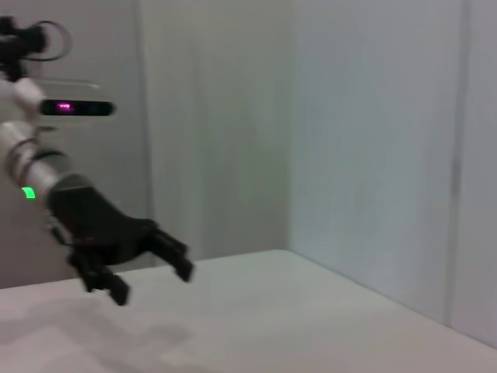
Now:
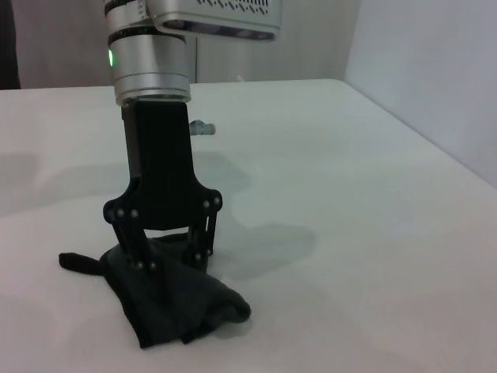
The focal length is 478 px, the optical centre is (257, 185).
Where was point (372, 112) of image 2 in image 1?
[317, 272]
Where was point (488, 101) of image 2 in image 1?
[406, 246]
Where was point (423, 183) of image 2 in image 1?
[370, 324]
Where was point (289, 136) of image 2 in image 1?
[245, 299]
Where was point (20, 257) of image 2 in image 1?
out of view
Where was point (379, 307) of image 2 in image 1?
out of view
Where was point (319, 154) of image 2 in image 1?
[274, 311]
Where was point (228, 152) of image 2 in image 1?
[190, 319]
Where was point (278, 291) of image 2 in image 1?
out of view
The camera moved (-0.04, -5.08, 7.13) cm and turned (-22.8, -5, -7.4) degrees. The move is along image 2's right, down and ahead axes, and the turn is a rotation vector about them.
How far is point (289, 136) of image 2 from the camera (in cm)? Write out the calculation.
Match in image 1: (245, 299)
Lens distortion: small
Without the rotation = (245, 299) rotated by (22.8, 5, 7.4) degrees = (285, 107)
Disparity in y = 107 - 136 = -29 px
Pixels from centre = 107 - 185 = -78 px
Depth = (focal length * move down - pixels from centre * move ahead) / disparity = (478 * (-5.08) - (-78) * 7.13) / (-29) = (-2428.24 - (-556.14)) / (-29) = -1872.1 / (-29) = 64.6 cm
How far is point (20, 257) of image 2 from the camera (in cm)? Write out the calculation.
Match in image 1: out of view, so can't triangulate
Depth ~ 39.4 cm
